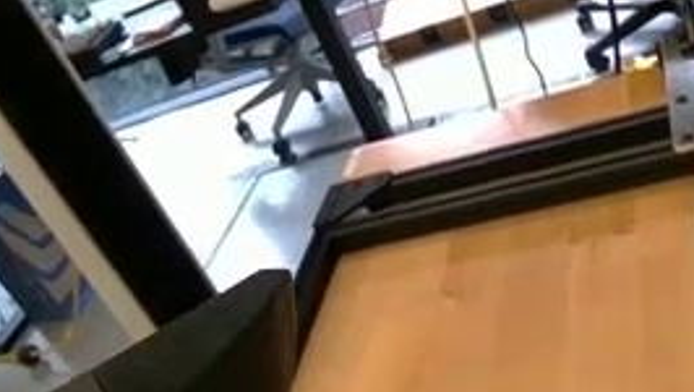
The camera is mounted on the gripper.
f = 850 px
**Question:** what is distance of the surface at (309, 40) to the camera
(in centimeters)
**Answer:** 304.7 cm

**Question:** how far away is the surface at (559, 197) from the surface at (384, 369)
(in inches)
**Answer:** 7.2 in

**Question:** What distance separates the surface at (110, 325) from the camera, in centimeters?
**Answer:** 267.8 cm

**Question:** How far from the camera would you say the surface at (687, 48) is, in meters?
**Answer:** 0.664 m

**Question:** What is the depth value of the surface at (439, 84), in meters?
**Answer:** 2.818 m

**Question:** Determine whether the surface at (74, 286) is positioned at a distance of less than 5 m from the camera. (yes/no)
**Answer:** yes

